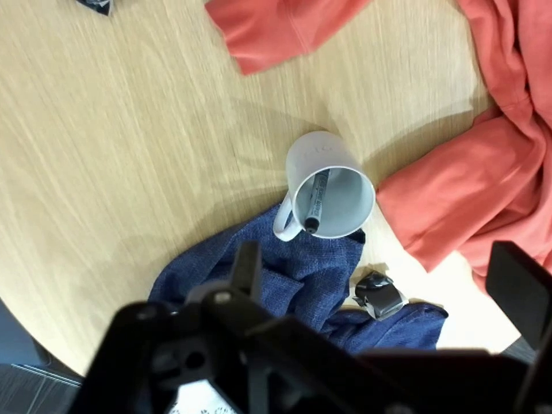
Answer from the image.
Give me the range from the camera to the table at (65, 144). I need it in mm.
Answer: About 520 millimeters from the camera.
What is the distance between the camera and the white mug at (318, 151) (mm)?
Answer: About 459 millimeters from the camera.
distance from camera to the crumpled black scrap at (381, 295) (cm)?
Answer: Approximately 61.3 centimeters.
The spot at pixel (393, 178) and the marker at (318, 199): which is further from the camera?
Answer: The spot at pixel (393, 178) is further away.
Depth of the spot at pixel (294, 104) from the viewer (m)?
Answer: Somewhere near 0.513 meters.
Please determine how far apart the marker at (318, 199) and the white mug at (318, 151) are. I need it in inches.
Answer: Around 2.1 inches.
